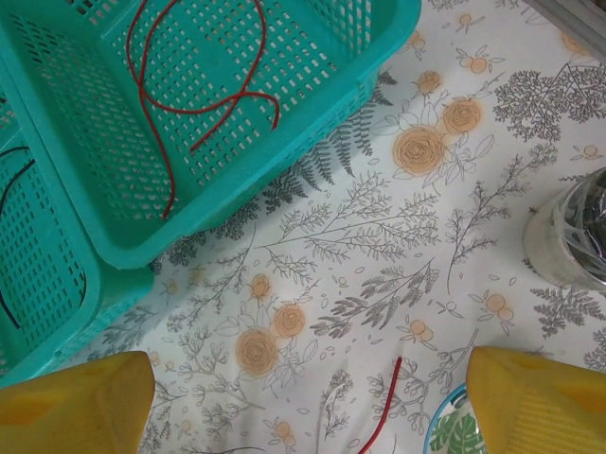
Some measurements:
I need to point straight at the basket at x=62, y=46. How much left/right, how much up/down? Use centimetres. Left by 24.4 cm and up by 8.0 cm.
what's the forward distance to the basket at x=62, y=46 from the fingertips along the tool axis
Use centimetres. 34.2 cm.
